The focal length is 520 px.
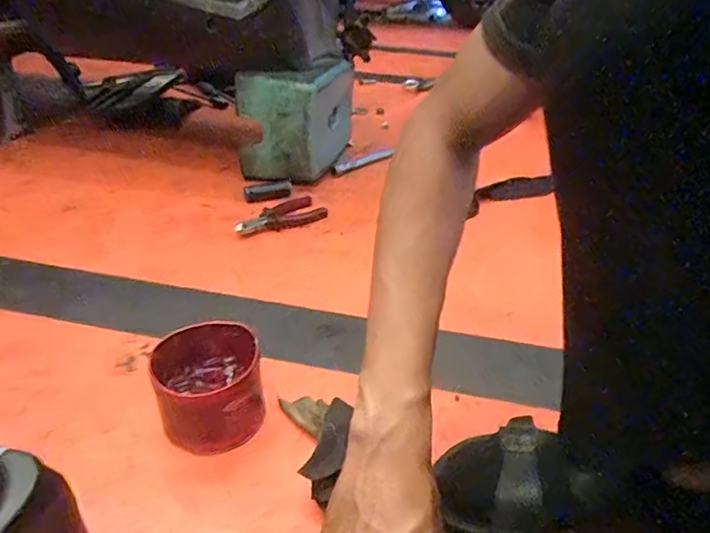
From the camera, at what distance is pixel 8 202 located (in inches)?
35.41

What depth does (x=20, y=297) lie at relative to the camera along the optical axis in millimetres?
676

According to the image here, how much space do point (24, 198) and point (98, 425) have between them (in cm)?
55.8

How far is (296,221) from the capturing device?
0.85 meters

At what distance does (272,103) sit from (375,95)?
0.60m

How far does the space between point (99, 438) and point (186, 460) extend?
0.304 feet

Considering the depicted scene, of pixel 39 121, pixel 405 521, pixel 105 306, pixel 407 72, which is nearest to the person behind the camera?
pixel 405 521

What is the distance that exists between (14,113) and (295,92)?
648 mm

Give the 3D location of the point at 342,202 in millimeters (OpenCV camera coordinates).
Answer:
(-21, -110, 896)

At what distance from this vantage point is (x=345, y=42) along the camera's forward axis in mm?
1022

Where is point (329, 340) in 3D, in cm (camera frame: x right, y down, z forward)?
(-3.2, 9.0, 64.1)

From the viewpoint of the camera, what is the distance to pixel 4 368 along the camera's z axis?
575 mm

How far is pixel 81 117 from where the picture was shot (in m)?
1.16

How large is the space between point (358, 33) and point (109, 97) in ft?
1.79

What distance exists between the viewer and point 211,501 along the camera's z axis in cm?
45.5

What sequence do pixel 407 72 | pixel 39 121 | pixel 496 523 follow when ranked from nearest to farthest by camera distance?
pixel 496 523 → pixel 39 121 → pixel 407 72

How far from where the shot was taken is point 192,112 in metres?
1.33

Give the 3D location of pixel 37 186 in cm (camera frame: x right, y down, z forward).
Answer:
(-53.8, -13.6, 88.7)

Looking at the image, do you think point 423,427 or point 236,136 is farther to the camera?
point 236,136

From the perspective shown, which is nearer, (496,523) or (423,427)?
(423,427)

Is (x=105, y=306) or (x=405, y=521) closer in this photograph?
(x=405, y=521)

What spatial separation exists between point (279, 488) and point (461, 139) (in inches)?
13.12

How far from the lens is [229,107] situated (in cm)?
133.5
